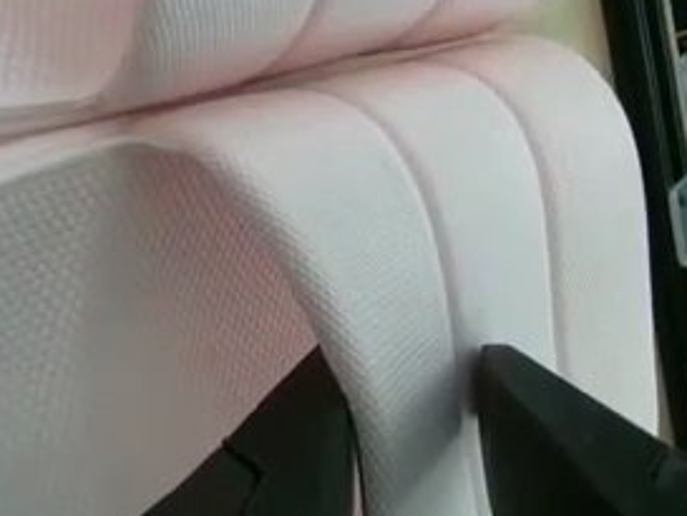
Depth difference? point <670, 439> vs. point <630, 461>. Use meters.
0.46 meters.
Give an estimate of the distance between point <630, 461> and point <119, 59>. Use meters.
0.07 meters.
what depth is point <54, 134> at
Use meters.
0.09 meters.
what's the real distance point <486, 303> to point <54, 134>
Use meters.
0.06 meters.
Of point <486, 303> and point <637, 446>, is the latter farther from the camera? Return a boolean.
False
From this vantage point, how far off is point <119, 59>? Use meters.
0.09 meters.
